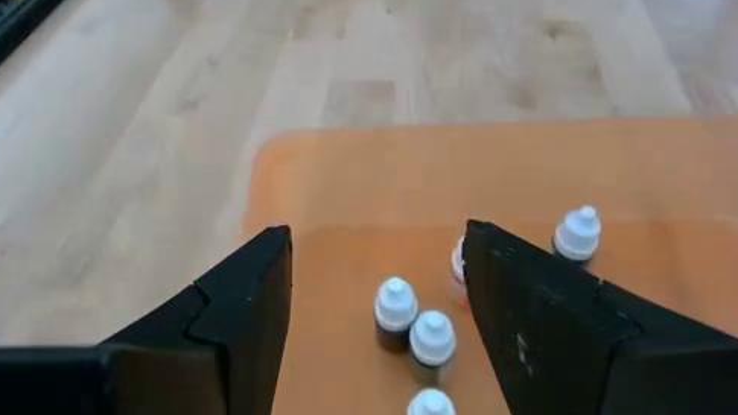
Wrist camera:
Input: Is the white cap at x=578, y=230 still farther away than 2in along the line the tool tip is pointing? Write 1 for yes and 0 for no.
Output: 1
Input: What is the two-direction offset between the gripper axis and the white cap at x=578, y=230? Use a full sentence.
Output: Aligning the claw with the white cap at x=578, y=230 in the gripper's frame takes 98mm to the right and 50mm down.
